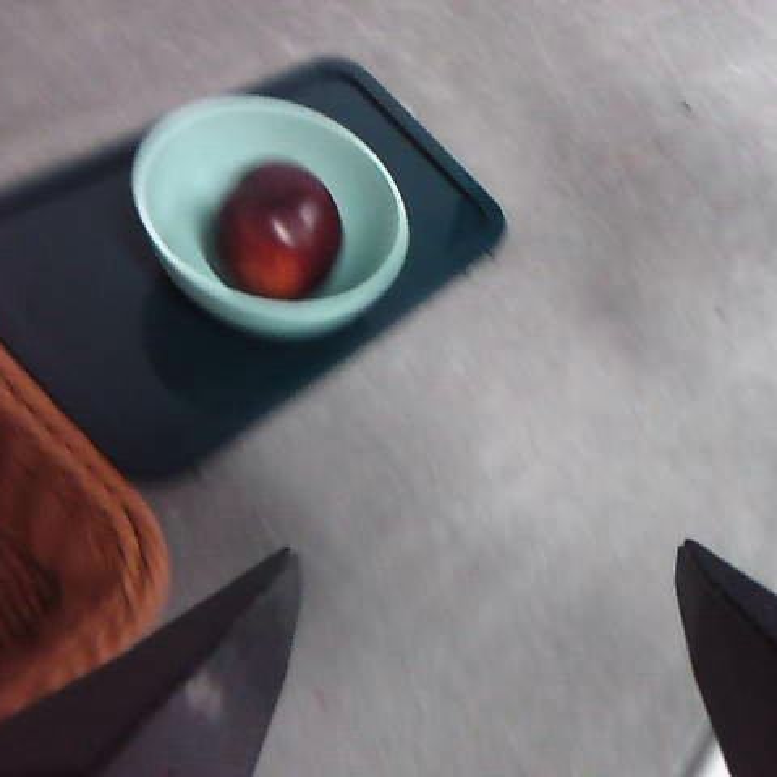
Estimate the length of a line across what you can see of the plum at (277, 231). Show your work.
Real size ≈ 5.8 cm
Edges: (217, 231), (340, 231)
Apparent size = 340 - 217 = 123 px
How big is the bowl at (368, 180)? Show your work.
Real size ≈ 12.7 cm
Edges: (171, 114), (365, 307)
Apparent size = √((365 - 171)² + (307 - 114)²) = 274 px
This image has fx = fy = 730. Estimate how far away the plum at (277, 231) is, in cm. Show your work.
Depth = focal length × real size / apparent size = 730 × 5.8 / 123 = 34.4 cm
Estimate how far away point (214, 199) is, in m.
0.382
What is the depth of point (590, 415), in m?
0.429
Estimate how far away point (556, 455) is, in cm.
40.8
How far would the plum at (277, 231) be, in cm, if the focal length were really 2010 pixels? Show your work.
Depth = focal length × real size / apparent size = 2010 × 5.8 / 123 = 94.8 cm
